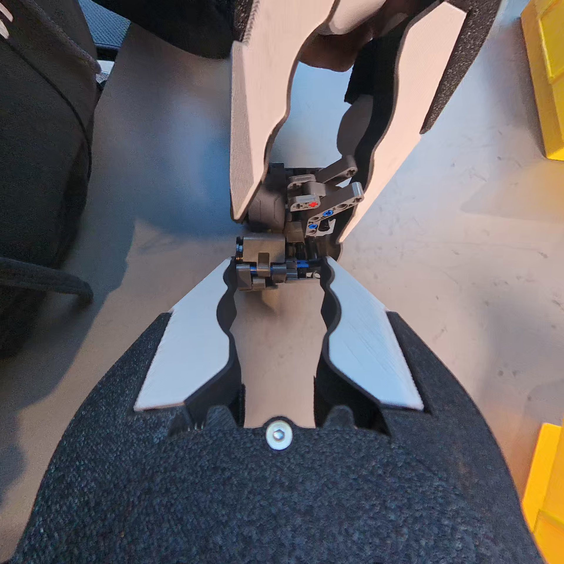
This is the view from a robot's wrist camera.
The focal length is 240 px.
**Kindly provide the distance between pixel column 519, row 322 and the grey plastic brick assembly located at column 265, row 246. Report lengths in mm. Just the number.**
220

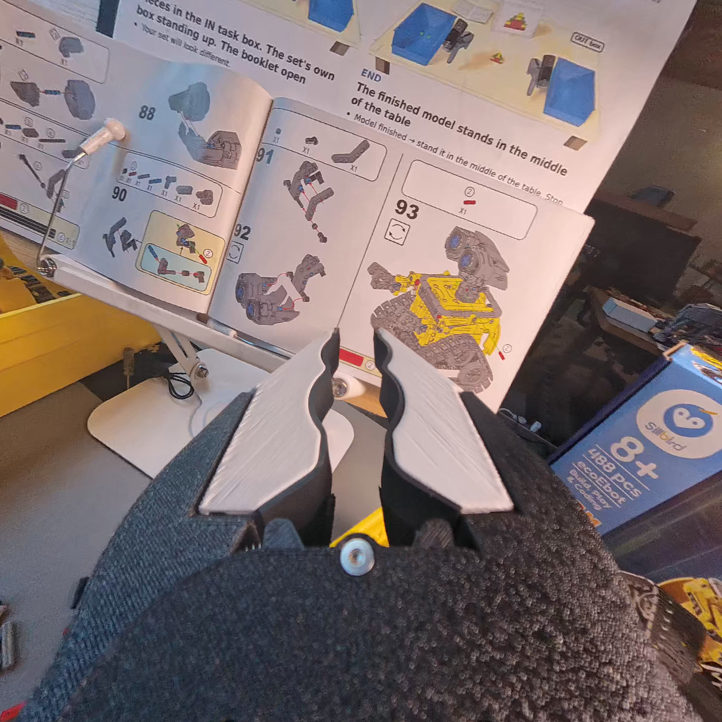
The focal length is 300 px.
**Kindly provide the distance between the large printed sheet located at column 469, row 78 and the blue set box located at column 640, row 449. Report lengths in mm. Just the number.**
263

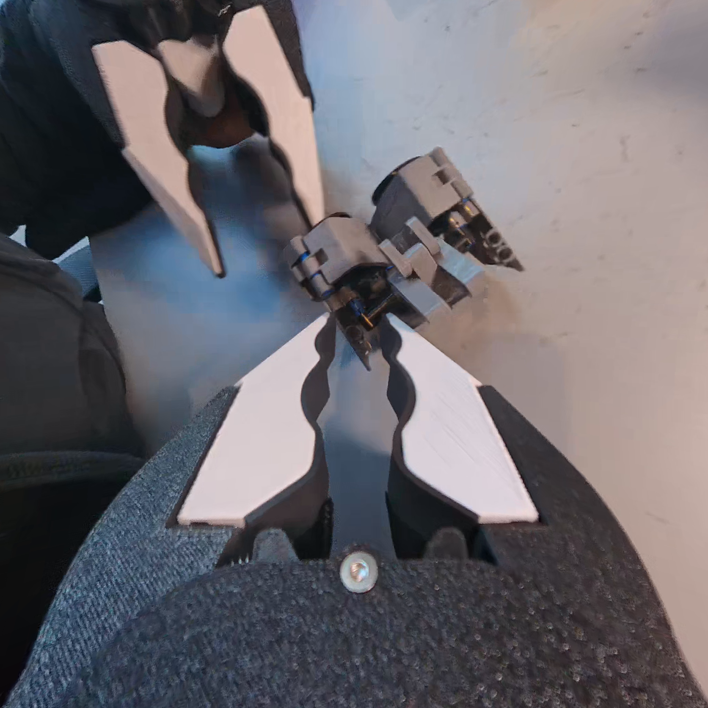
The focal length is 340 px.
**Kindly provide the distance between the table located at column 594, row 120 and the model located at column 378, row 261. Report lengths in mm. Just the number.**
149

